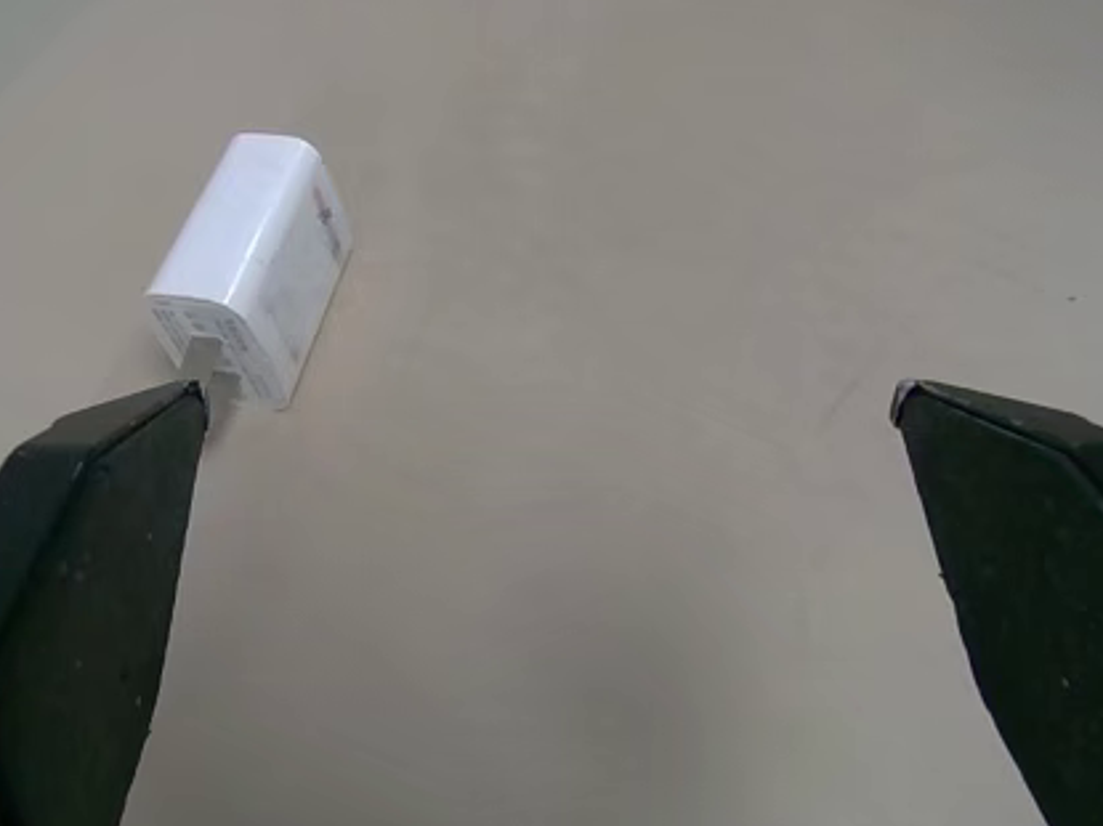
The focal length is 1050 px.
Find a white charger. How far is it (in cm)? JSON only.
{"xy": [251, 269], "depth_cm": 20.2}
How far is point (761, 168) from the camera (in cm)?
23.8
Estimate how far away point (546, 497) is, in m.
0.197
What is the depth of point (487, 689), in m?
0.166
